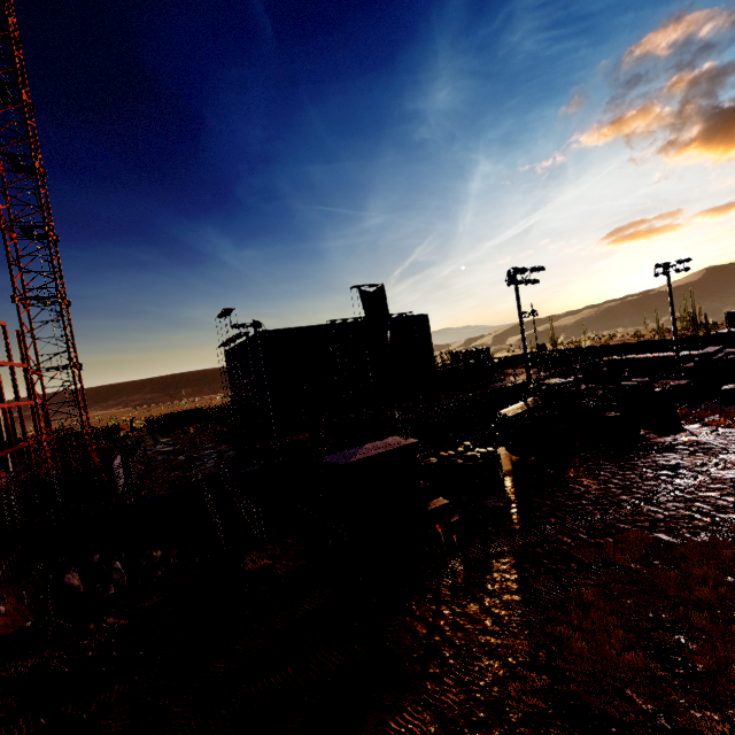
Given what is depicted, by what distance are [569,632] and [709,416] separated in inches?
904

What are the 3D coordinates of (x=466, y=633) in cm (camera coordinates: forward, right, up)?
(923, 250, -668)

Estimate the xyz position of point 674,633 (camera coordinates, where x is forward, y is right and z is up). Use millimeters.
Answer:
(8312, 6949, -6014)

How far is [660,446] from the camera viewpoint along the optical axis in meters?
19.4

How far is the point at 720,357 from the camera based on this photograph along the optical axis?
28734mm

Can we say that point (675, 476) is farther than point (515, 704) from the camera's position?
Yes

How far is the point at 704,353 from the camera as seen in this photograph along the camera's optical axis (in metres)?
28.3

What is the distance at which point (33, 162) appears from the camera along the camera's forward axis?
2605 centimetres

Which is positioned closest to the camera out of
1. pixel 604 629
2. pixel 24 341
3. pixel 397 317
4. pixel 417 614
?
pixel 604 629

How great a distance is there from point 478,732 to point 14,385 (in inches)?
1874

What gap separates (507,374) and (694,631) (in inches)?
2297

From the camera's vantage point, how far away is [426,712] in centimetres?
741

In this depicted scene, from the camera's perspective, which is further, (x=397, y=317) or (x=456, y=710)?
(x=397, y=317)

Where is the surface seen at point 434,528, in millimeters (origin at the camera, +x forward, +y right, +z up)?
(13938, 2548, -6119)

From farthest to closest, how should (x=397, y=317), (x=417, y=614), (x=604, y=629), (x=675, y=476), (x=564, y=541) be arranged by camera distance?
(x=397, y=317), (x=675, y=476), (x=564, y=541), (x=417, y=614), (x=604, y=629)

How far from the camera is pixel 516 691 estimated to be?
7.52 m

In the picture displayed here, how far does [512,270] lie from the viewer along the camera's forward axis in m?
22.6

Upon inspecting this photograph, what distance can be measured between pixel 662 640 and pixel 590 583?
2.10 meters

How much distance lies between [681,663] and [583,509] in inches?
279

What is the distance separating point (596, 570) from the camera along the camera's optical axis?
10805 mm

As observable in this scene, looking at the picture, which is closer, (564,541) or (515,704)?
(515,704)

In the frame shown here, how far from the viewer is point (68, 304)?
2852cm

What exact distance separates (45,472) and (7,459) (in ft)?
72.3
